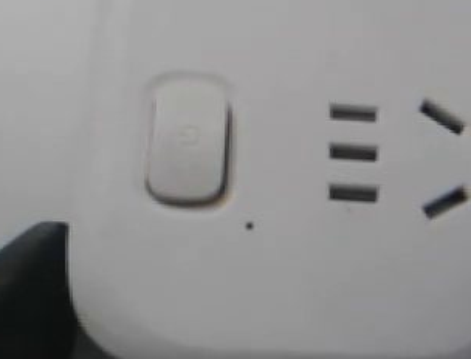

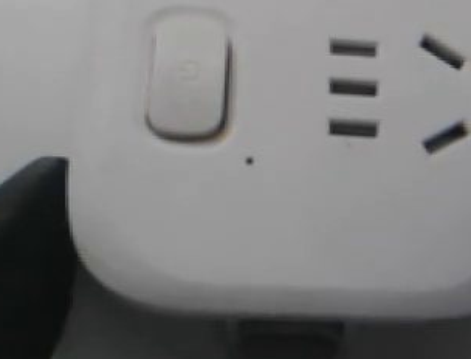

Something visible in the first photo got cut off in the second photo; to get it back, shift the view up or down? up
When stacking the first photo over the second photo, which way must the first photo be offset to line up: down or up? up
